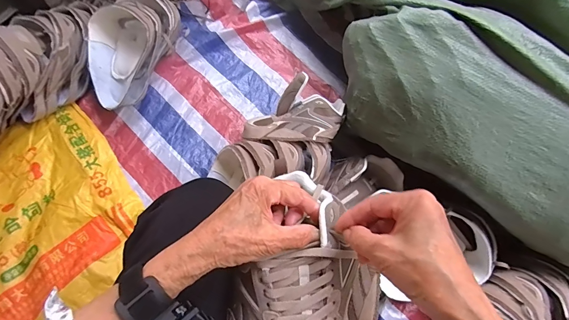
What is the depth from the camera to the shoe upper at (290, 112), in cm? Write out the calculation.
Edge pixels: (244, 124), (340, 124)
Real size across the view ≈ 22.1 cm
Size in the image = 340 - 244 = 96 px
Focal length ≈ 330 px
Distance from the camera = focal length * real size / size in the image = 330 * 22.1 / 96 = 76.0 cm
